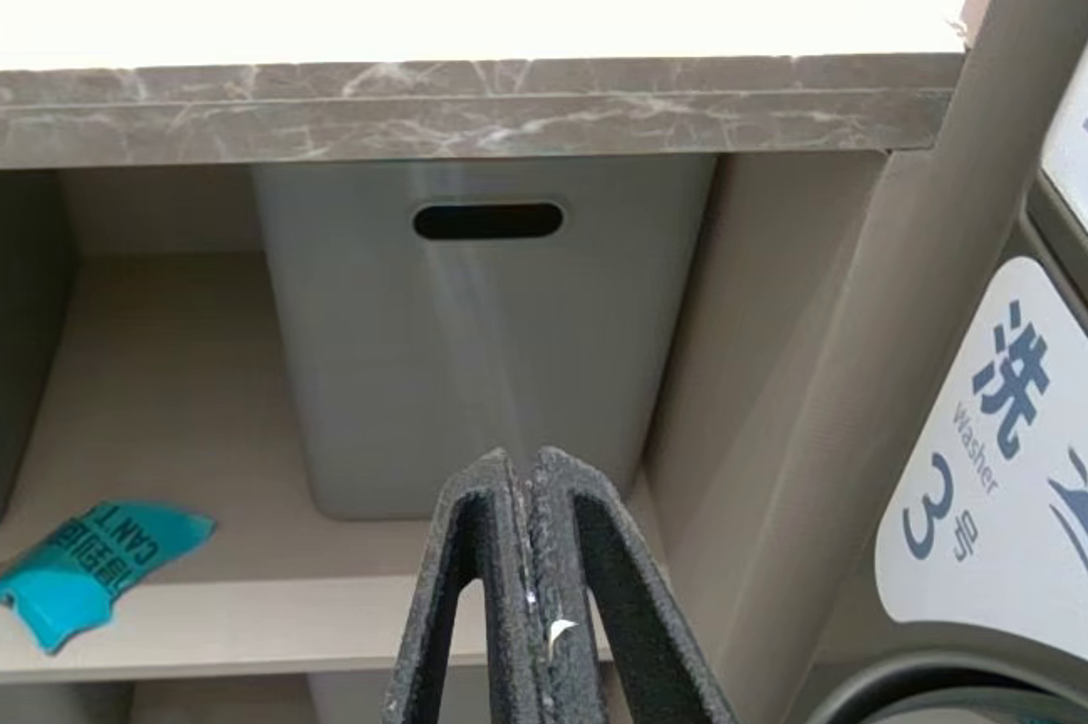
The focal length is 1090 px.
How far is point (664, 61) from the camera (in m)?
0.367
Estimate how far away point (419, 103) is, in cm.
37.1
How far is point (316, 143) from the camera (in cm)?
38.0
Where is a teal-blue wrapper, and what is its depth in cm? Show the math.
Location: (62, 584)
Edges: (20, 619), (173, 509)
Apparent span = sqrt((173 - 20)**2 + (619 - 509)**2) = 188 px
Physical span ~ 12.5 cm
Distance = focal length * physical span / apparent span = 1090 * 12.5 / 188 = 72.5 cm
